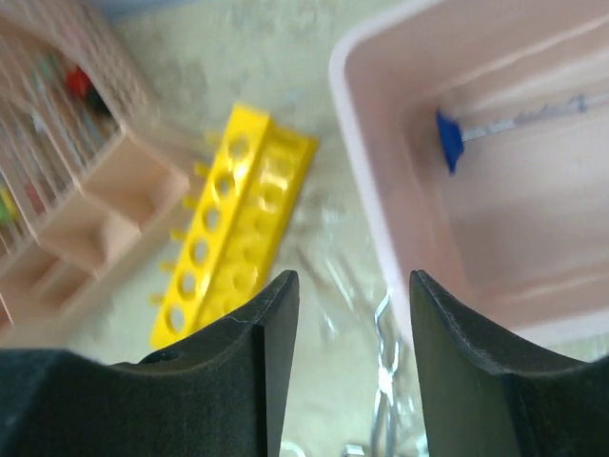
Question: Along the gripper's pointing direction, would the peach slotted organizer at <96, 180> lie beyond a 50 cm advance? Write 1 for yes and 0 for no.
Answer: 0

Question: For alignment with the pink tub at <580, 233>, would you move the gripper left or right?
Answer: right

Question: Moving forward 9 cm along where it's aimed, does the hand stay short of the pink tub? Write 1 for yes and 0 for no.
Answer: 1

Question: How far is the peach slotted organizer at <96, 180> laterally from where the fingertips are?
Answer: left by 26.9 cm

